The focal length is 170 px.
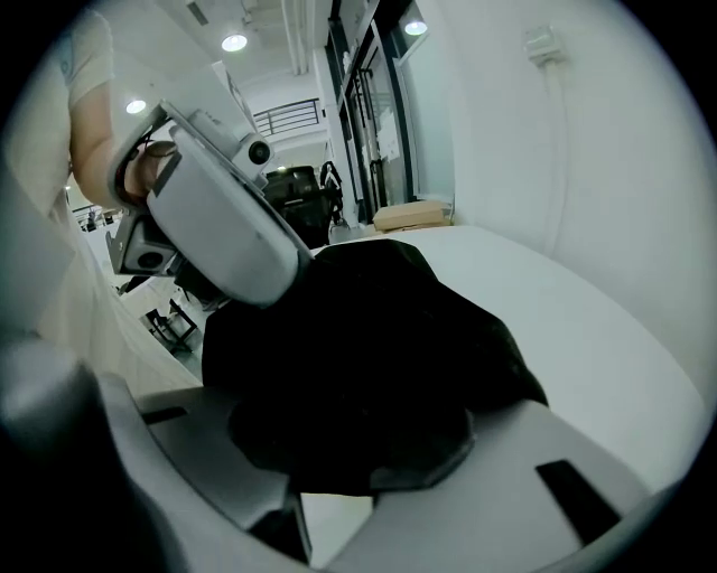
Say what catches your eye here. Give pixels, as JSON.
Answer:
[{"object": "desk", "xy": [583, 325]}, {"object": "cloth bag", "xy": [381, 325]}]

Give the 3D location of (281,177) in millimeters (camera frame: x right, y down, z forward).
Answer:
(-363, -521, 751)

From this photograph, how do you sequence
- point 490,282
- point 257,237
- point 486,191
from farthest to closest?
point 486,191 → point 490,282 → point 257,237

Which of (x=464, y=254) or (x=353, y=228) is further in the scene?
(x=353, y=228)

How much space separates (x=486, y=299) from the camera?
20.9 centimetres

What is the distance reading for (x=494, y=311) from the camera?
0.19 meters

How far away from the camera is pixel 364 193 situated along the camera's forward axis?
2873mm

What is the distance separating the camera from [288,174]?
29.90 inches

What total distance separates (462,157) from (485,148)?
0.327 ft

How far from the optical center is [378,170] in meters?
1.98

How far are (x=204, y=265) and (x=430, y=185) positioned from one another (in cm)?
151.9

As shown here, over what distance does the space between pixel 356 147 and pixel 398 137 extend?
1.84m

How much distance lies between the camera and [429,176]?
115.7cm

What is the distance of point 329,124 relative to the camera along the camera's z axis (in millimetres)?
2870

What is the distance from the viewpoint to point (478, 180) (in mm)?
427

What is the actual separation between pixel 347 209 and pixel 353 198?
0.29m

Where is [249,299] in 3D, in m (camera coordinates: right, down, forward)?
(-0.032, 0.006, 0.048)

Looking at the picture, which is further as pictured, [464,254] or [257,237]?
[464,254]
